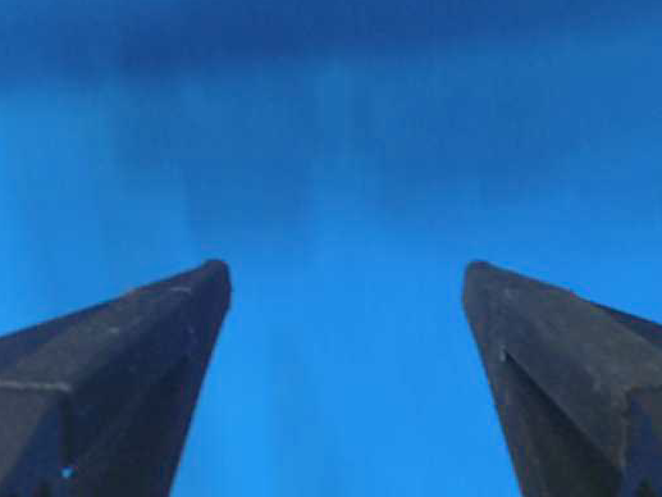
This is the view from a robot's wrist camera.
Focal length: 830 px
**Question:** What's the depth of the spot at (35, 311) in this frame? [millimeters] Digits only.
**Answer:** 201

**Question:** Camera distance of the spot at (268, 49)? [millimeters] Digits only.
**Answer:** 186

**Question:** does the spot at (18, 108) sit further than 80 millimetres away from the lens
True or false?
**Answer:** true

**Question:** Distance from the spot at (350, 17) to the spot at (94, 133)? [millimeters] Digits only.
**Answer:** 64

